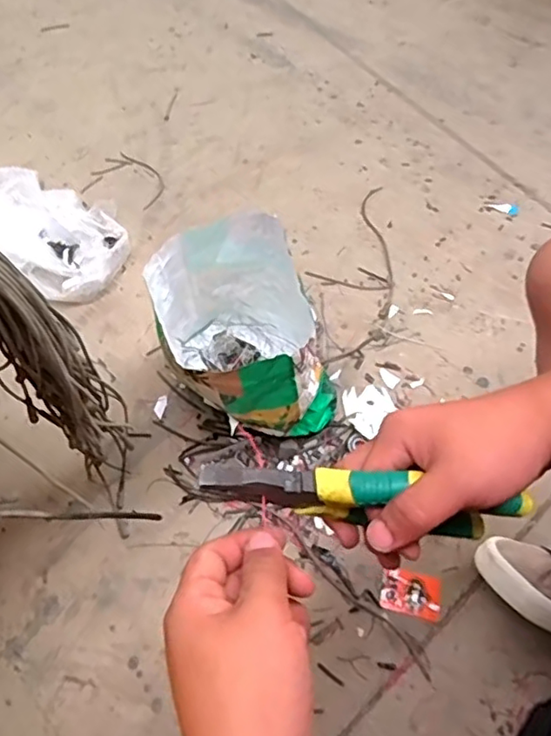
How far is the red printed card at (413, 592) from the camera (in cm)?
73.0
